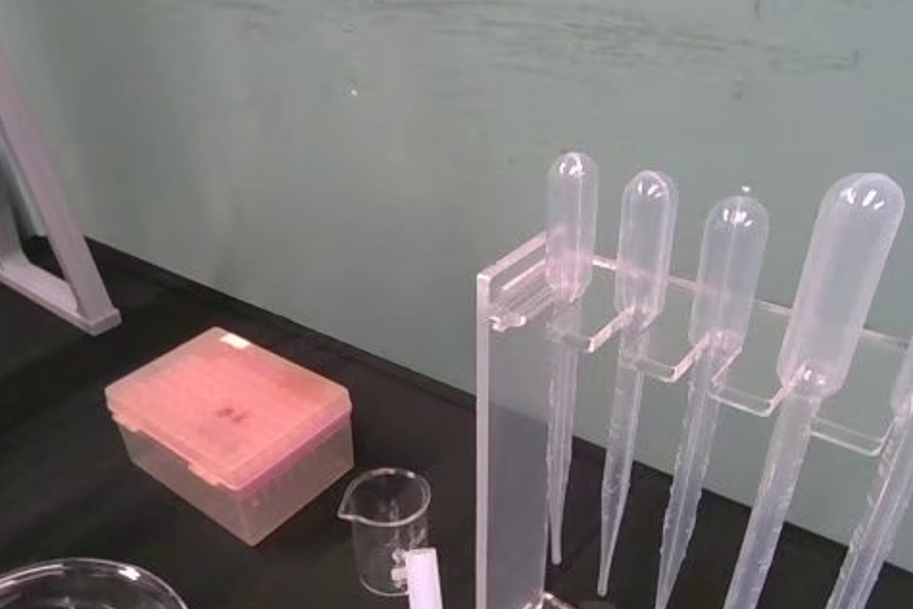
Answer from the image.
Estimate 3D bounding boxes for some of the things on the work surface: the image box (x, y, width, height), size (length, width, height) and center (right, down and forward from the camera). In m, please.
small glass beaker: [338, 467, 93, 129]; [0.040, 0.038, 0.049]; [-0.033, 0.108, 0.350] m

